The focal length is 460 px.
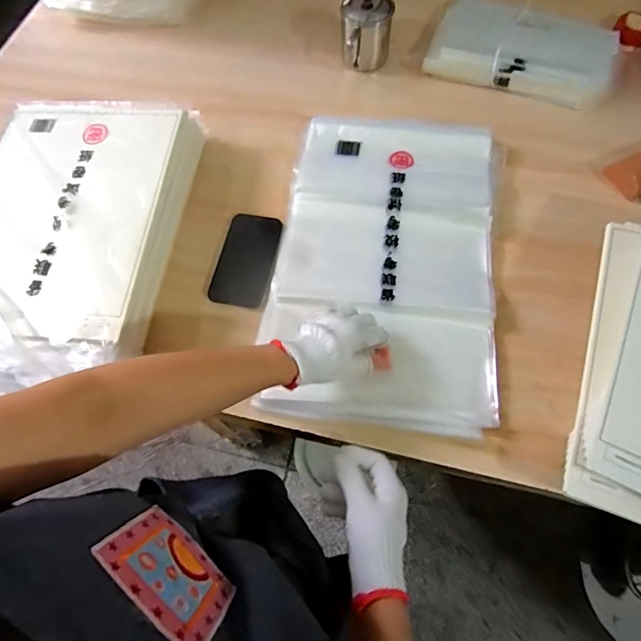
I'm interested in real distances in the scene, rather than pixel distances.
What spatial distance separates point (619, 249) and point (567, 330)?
0.408ft

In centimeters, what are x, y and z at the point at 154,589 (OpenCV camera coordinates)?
(-9.3, 15.1, 25.8)

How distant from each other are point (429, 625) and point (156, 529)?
1131 mm

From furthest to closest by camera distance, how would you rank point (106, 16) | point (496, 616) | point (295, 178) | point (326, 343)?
point (496, 616), point (106, 16), point (295, 178), point (326, 343)

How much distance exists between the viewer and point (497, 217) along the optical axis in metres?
0.681

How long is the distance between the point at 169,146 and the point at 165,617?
0.606 meters

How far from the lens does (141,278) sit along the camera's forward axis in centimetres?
60.2

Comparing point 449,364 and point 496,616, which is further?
point 496,616

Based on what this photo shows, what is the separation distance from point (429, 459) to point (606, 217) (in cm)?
44.5

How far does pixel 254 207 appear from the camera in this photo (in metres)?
0.713

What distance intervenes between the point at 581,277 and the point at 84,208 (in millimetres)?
688

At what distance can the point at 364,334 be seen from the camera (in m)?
0.548

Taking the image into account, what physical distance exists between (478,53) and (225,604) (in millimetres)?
851

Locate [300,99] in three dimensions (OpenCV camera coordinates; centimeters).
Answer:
(-3.4, -38.1, 79.1)

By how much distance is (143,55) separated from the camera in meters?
0.888

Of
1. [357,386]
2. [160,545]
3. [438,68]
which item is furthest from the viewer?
[438,68]

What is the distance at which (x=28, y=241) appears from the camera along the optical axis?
601mm

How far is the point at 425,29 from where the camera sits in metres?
0.869

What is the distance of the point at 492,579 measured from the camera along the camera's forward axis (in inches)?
46.36

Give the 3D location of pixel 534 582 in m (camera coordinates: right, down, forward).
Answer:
(0.544, 0.664, 1.166)

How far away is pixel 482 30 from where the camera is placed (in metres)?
0.787

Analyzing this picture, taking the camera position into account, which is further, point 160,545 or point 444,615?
point 444,615
